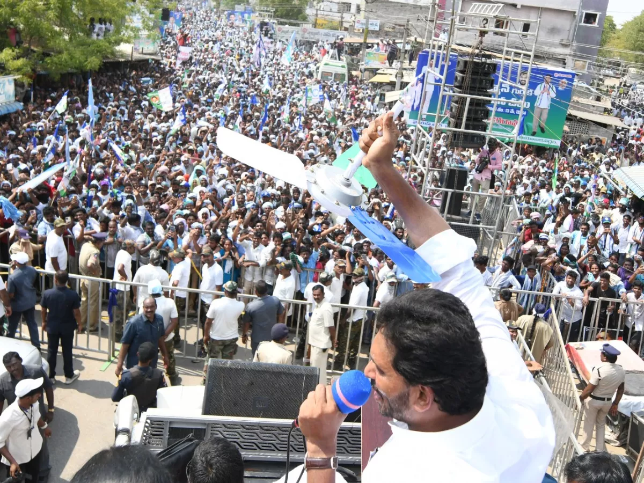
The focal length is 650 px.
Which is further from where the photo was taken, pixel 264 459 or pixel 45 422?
pixel 45 422

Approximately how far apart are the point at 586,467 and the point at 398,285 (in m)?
5.00

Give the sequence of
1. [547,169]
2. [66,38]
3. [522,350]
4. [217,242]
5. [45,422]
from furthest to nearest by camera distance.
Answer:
1. [66,38]
2. [547,169]
3. [217,242]
4. [522,350]
5. [45,422]

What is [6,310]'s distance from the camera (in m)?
6.79

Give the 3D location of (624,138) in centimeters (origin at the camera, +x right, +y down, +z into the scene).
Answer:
(1244, -424, 2684)

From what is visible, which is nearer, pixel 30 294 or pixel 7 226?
pixel 30 294

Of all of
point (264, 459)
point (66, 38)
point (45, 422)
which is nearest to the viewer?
point (264, 459)

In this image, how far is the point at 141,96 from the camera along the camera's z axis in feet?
71.6

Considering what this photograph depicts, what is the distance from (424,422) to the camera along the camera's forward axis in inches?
49.8

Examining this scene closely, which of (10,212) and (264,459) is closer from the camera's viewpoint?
(264,459)

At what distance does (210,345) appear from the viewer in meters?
7.03

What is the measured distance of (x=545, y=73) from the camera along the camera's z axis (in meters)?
22.7

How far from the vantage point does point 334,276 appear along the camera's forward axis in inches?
312

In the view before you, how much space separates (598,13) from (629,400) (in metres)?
34.5

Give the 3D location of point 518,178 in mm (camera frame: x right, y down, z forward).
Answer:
(4837, -1542, 16125)

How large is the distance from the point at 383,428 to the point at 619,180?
15.2 metres

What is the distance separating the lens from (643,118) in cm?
3130

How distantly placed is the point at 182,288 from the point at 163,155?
663cm

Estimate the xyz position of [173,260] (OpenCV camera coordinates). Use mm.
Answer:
(-1784, 229, 7859)

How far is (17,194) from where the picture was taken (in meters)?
8.91

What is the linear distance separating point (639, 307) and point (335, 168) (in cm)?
751

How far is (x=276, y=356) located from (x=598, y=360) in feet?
12.1

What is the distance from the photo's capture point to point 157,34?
30469 mm
